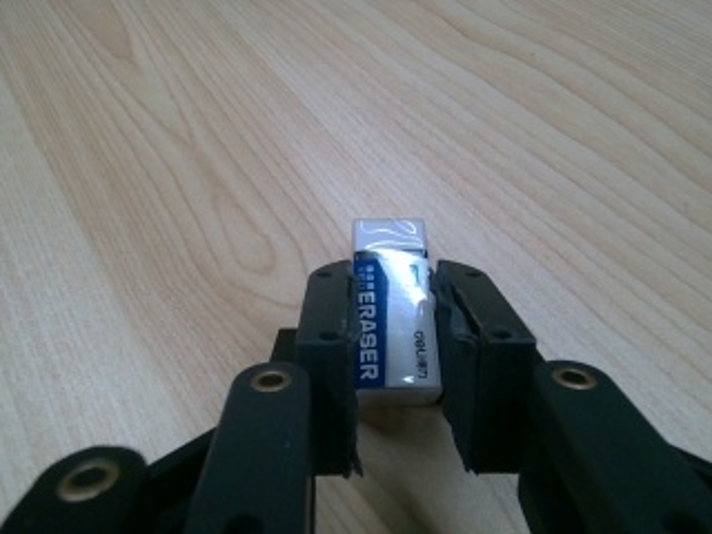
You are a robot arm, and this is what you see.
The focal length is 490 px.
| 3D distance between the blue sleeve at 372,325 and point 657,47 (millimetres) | 167 |
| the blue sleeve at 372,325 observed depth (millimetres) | 85 |
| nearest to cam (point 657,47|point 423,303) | point 423,303 |
